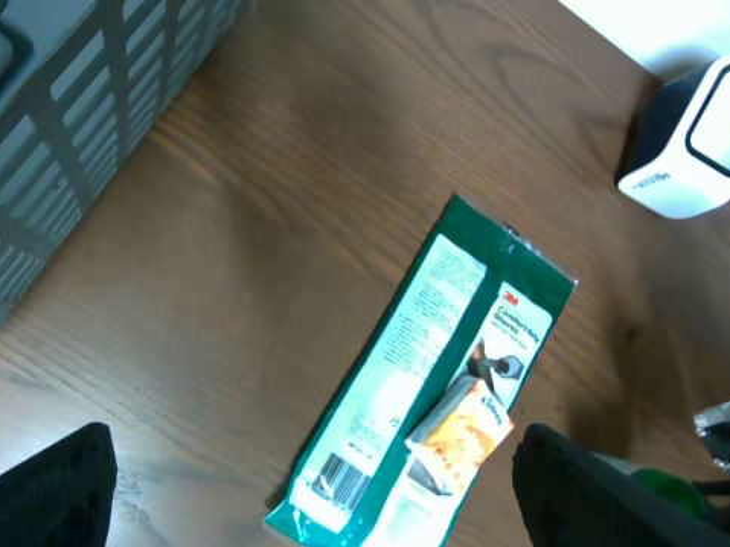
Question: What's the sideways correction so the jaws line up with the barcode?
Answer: Just about 16 mm to the right.

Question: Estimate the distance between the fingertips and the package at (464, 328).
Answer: Around 332 mm to the package at (464, 328).

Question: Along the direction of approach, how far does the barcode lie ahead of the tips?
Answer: 185 mm from the fingertips.

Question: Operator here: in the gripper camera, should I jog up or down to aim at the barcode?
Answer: Head down to aim at the barcode.

